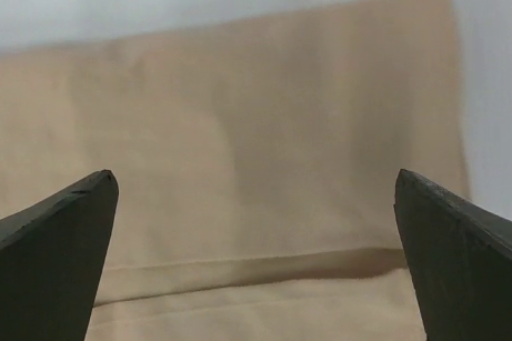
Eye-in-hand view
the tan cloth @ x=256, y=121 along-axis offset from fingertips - 6.7 centimetres
